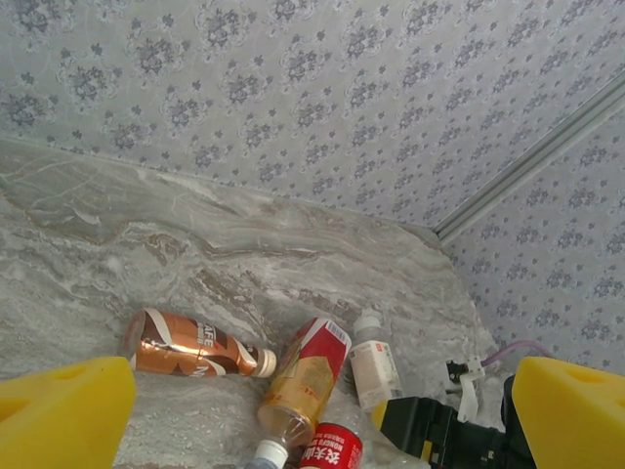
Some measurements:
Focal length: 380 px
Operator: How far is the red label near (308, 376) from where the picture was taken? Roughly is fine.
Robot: It's about 17 inches away.
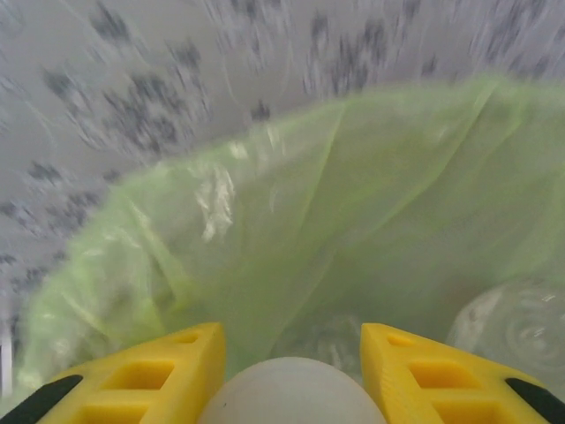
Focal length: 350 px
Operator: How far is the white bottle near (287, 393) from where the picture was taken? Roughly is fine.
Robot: It's about 3 inches away.
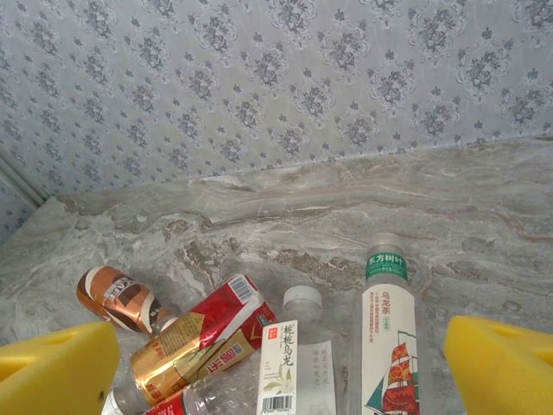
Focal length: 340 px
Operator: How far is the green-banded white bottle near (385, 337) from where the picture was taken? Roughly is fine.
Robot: It's about 10 inches away.
